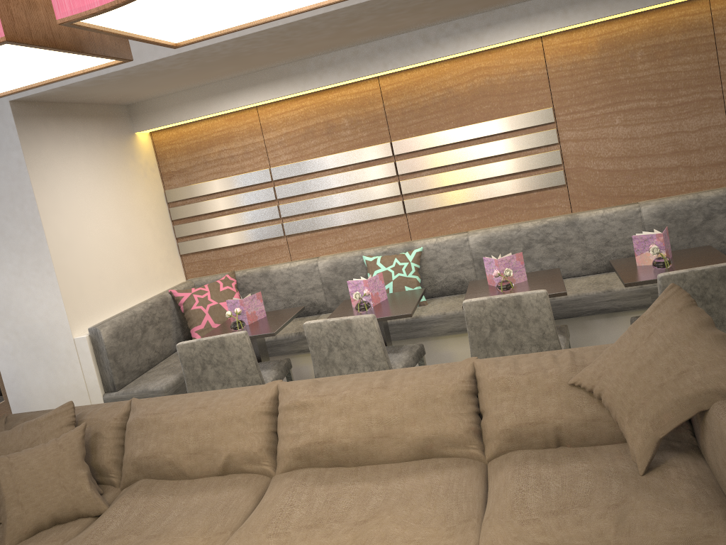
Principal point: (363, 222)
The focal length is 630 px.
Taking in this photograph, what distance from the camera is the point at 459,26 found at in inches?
152

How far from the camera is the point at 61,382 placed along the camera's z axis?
3.65 metres

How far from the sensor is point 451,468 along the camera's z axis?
2122 mm

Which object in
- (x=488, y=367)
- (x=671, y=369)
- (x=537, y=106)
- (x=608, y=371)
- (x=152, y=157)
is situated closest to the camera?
(x=671, y=369)

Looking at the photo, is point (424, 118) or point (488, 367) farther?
point (424, 118)

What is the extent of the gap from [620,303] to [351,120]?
2.07 meters

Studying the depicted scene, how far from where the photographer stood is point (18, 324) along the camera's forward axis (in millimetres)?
3656

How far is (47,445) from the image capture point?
243cm

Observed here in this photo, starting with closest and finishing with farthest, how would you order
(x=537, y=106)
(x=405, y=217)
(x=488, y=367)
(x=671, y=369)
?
1. (x=671, y=369)
2. (x=488, y=367)
3. (x=537, y=106)
4. (x=405, y=217)

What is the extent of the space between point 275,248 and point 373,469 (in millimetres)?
2559

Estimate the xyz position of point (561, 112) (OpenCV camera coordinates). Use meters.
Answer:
(1.27, -0.70, 3.99)

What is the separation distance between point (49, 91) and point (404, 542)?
9.58 feet

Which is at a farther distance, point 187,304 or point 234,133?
point 234,133

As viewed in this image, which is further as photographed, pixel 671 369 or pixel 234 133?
pixel 234 133

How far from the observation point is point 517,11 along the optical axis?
378cm

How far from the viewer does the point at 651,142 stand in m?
3.89

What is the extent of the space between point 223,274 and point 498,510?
3.10m

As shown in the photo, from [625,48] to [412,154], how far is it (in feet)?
4.82

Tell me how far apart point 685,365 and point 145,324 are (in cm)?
315

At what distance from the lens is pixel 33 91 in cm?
339

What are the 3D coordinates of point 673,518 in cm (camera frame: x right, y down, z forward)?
(81, 77, 165)

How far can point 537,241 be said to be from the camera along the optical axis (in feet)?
13.0

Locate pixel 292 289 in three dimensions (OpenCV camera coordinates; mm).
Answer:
(-498, 465, 4421)
